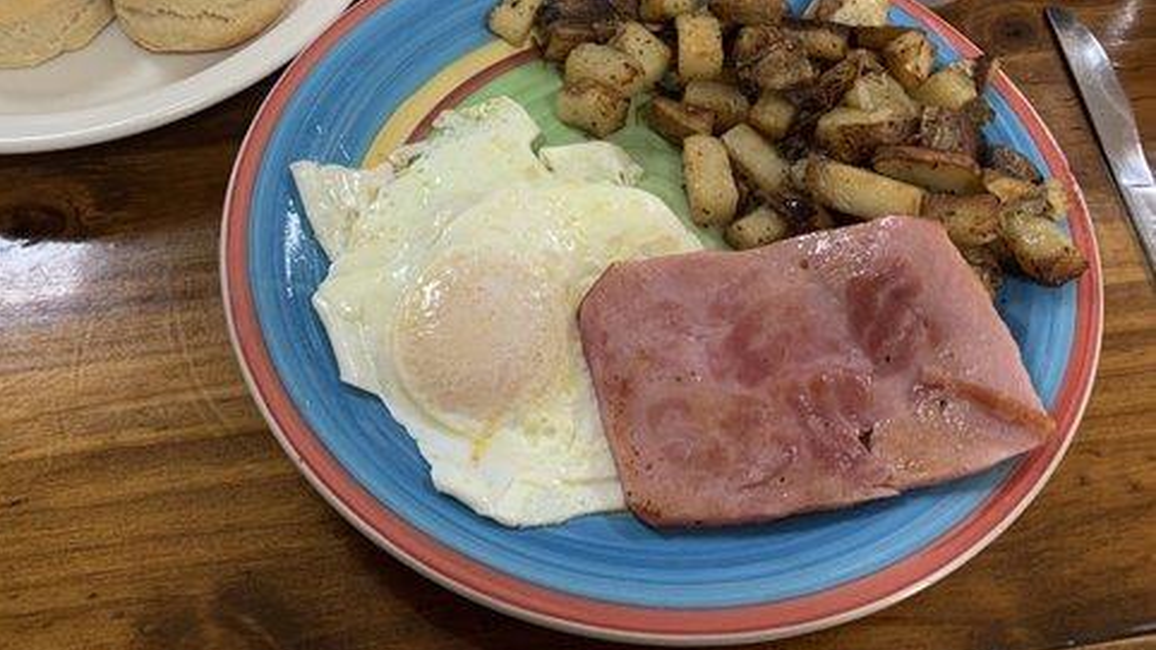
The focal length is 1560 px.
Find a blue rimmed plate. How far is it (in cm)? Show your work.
Pixel: (591, 555)
Opposite edges: (267, 101), (950, 569)
Apparent span = sqrt((950 - 267)^2 + (569 - 101)^2) = 828 px
Actual span: about 24.9 cm
Distance = focal length * actual span / apparent span = 1560 * 24.9 / 828 = 46.9 cm
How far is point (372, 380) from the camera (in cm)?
47.7
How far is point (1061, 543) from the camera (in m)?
0.467
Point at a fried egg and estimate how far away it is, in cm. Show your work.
Pixel: (485, 301)
Opposite edges: (447, 113), (528, 521)
Apparent span = sqrt((528 - 447)^2 + (521 - 113)^2) = 416 px
Actual span: about 13.0 cm
Distance = focal length * actual span / apparent span = 1560 * 13.0 / 416 = 48.8 cm
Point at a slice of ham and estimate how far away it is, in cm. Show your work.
Pixel: (804, 372)
Opposite edges: (593, 382), (1020, 363)
Apparent span = sqrt((1020 - 593)^2 + (382 - 363)^2) = 427 px
Actual span: about 12.7 cm
Distance = focal length * actual span / apparent span = 1560 * 12.7 / 427 = 46.4 cm
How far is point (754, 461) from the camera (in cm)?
45.0
